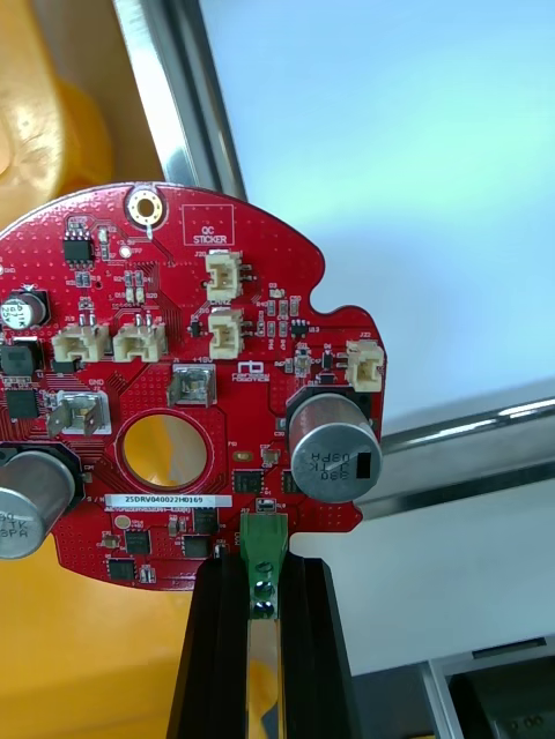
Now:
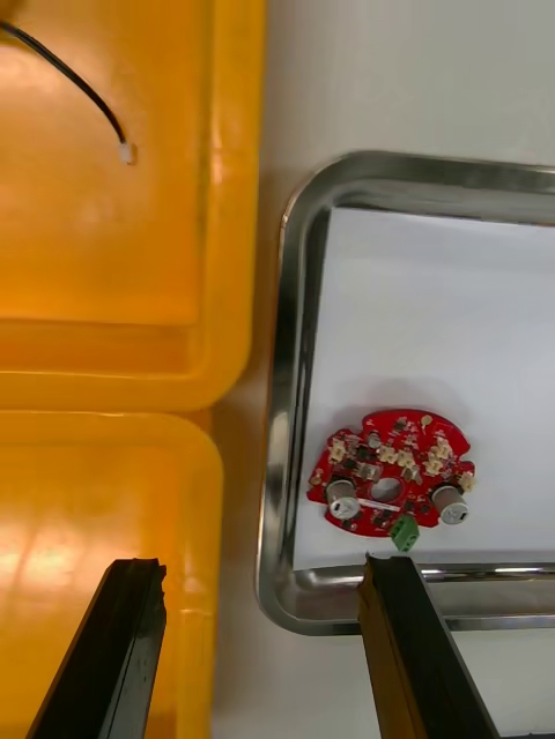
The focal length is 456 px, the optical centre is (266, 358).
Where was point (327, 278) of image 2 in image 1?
[215, 48]
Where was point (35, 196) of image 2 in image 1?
out of view
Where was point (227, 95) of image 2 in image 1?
out of view
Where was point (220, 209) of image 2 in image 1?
out of view
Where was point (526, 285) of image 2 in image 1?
out of view
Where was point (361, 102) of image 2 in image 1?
out of view
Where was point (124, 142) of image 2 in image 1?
out of view
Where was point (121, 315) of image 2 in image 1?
out of view
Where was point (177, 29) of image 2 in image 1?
out of view
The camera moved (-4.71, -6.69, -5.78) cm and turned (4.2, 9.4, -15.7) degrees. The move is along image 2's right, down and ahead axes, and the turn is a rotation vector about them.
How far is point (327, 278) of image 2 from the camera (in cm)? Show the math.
Match in image 1: (215, 48)
Lens distortion: small
Corrected for the turn = (215, 48) rotated by (-4.2, -9.4, 15.7) degrees = (223, 78)
Disparity in y = 78 − 278 = -200 px
Pixels from centre = 78 − 358 = -280 px
Depth = (focal length × move down − pixels from centre × move ahead) / disparity = (456 × (-6.69) − (-280) × (-5.78)) / (-200) = (-3050.64 − 1618.4) / (-200) = -4669.04 / (-200) = 23.3 cm
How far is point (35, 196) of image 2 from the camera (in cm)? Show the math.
Match in image 1: out of view, so can't triangulate
Estimated depth ≈ 20.7 cm
